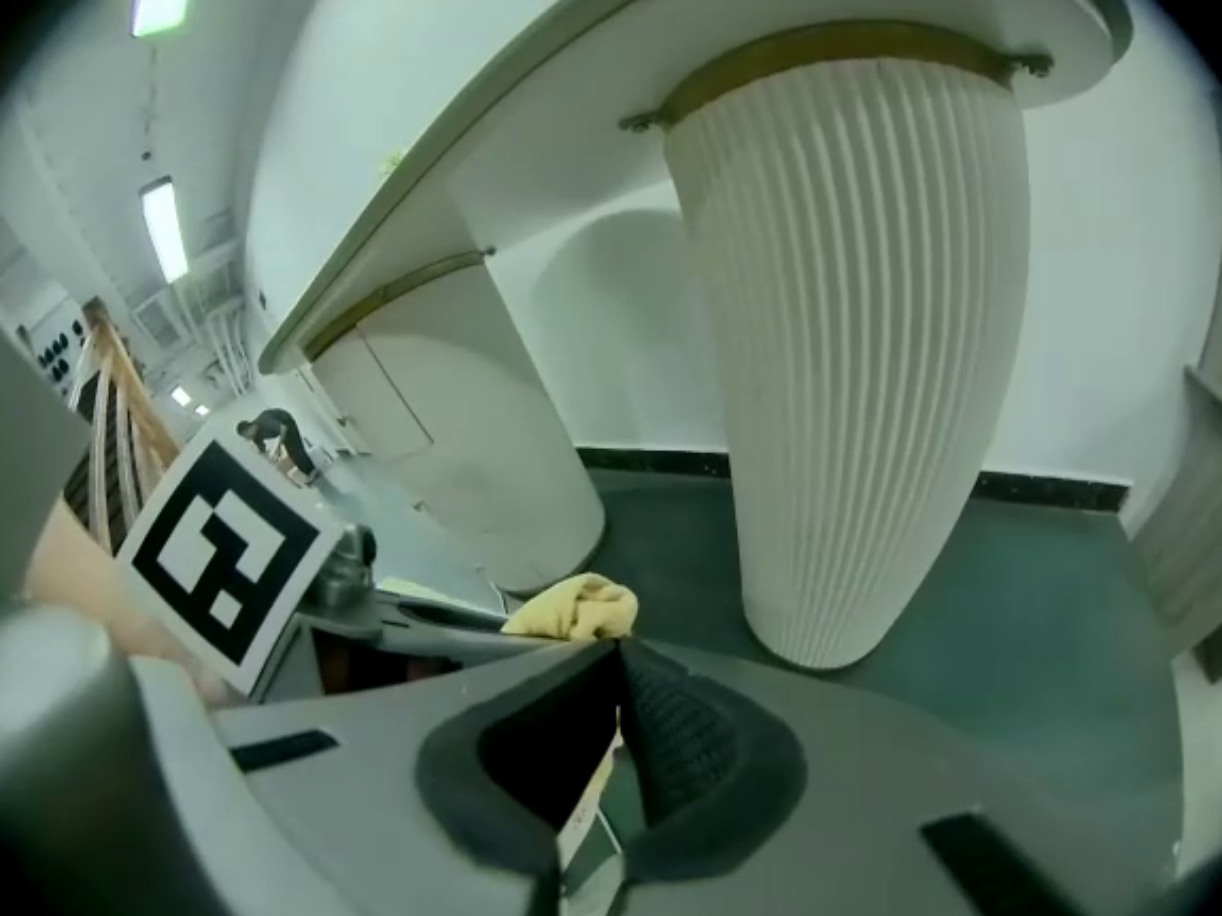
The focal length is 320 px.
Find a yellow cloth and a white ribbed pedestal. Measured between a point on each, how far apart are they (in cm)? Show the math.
Yellow cloth: pixel (585, 608), depth: about 16.9 cm
White ribbed pedestal: pixel (887, 304), depth: about 13.2 cm
Offset in the image plane: about 23.5 cm
Depth offset = 16.9 - 13.2 = 3.7 cm
Distance = sqrt(offset in the image plane^2 + depth offset^2) = sqrt(23.5^2 + 3.7^2) = 23.8 cm
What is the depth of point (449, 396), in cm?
48.7
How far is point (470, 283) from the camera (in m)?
0.467
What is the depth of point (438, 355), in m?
0.452
